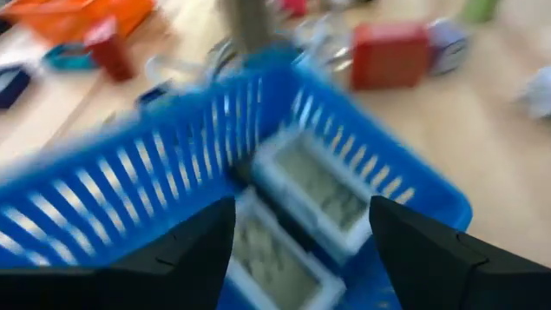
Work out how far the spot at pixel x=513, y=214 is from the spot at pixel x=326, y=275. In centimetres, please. 10.8 cm
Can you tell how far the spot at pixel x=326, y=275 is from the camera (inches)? Approximately 5.6 in.
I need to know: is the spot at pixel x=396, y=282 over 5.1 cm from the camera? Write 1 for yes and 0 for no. 1
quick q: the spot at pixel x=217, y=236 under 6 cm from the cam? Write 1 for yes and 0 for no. 0
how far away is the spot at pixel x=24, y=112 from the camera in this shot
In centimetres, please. About 27.9 cm.
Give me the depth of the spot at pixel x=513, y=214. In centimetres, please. 15.0 cm from the camera.
